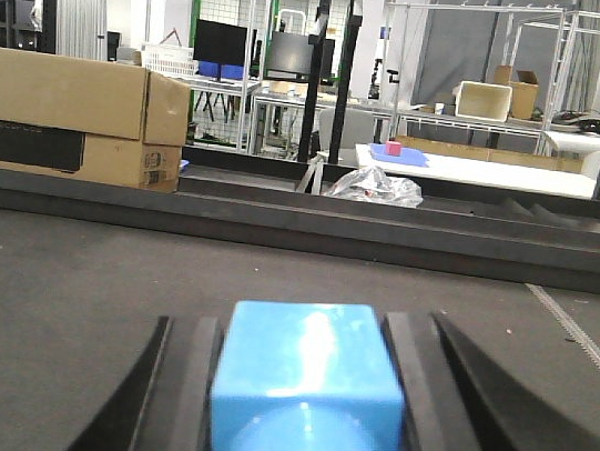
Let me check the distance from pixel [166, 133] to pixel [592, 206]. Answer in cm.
144.8 centimeters

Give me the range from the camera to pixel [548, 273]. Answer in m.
1.013 meters

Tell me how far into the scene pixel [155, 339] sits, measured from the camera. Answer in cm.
10.5 centimeters

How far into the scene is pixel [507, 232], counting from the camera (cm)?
120.2 centimeters

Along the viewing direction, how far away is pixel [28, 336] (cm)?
64.3 centimeters

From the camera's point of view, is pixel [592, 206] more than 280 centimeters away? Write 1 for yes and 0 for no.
0

